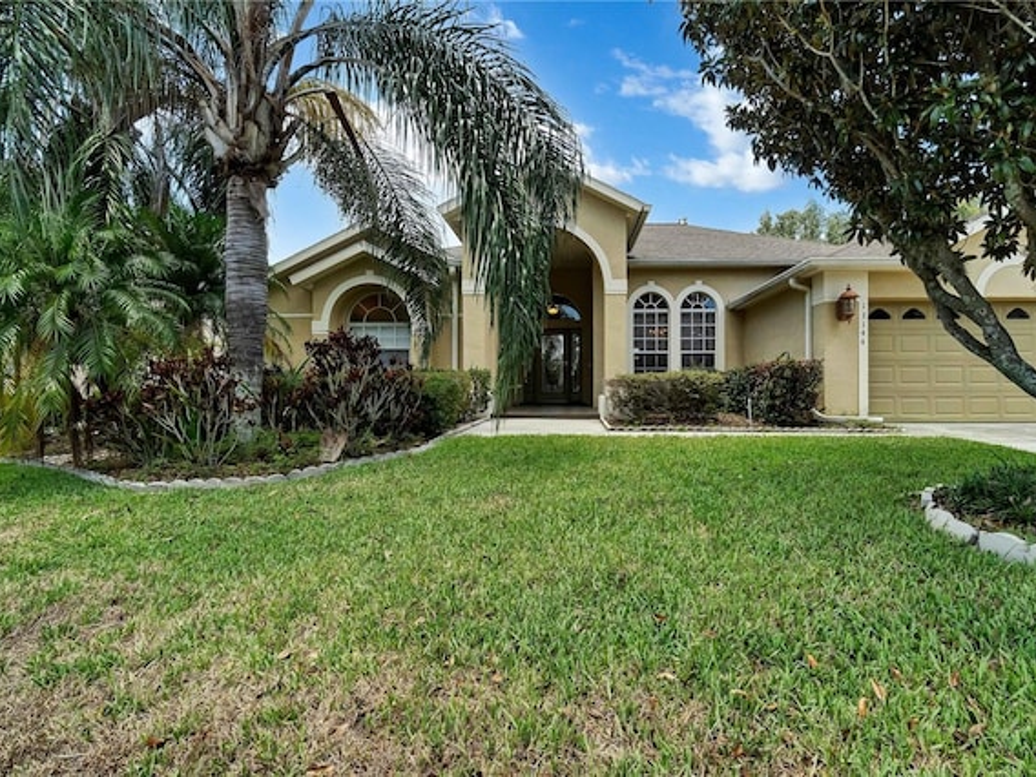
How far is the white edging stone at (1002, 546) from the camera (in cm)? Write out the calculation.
Edges: (977, 537), (1027, 553)
True size ≈ 36.1 cm
Size in the image = √((1027 − 977)² + (553 − 537)²) = 52 px
Focal length ≈ 560 px
Distance = focal length × true size ÷ size in the image = 560 × 36.1 ÷ 52 = 388.8 cm
